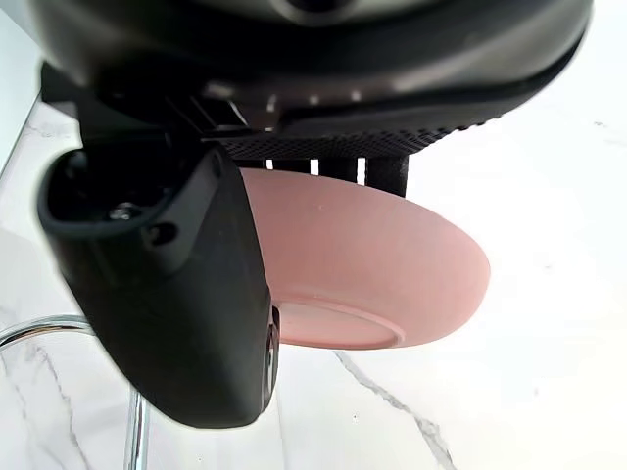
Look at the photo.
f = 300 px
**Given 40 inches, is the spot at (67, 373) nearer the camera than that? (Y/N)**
Y

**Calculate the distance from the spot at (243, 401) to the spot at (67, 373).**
About 21.6 inches, straight-line.

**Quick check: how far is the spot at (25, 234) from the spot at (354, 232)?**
Looks like 27.5 inches.

